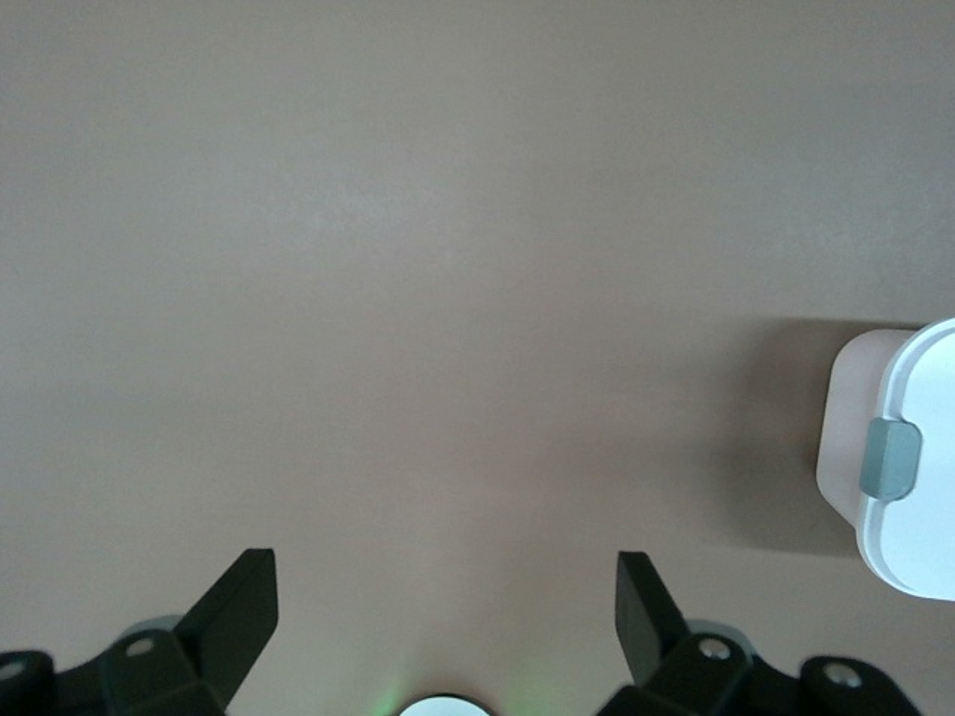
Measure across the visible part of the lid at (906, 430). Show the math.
Real size ~ 20.8 cm
Endpoints: (906, 342), (906, 591)
Size in the image = 591 - 342 = 249 px
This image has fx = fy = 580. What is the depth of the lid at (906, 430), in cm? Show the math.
Depth = focal length * real size / size in the image = 580 * 20.8 / 249 = 48.4 cm
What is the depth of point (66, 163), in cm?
63.2
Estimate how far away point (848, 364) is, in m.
0.554
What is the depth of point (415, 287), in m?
0.624
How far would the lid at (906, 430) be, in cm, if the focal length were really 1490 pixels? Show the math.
Depth = focal length * real size / size in the image = 1490 * 20.8 / 249 = 124.5 cm
